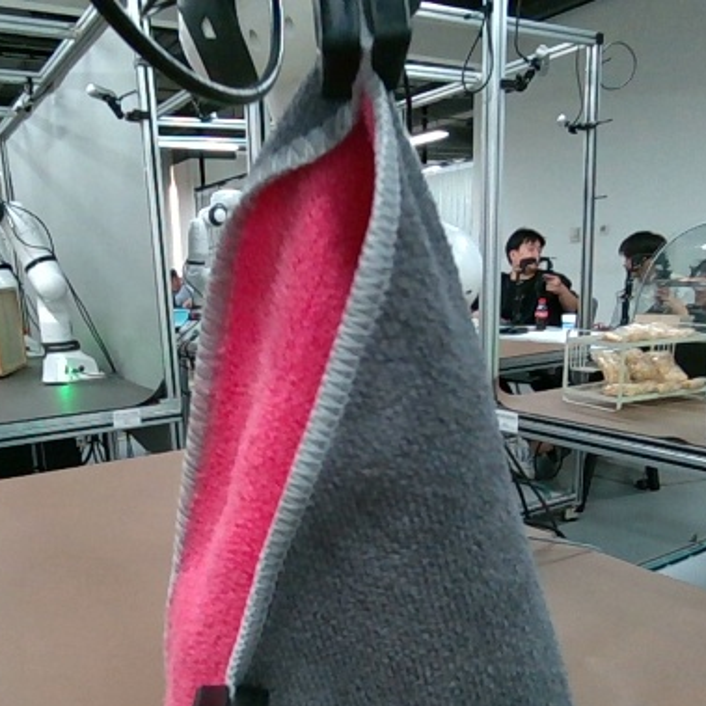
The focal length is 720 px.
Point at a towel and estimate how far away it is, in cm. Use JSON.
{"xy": [354, 578], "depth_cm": 16.8}
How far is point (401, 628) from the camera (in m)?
0.169
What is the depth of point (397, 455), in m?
0.163
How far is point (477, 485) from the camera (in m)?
0.168
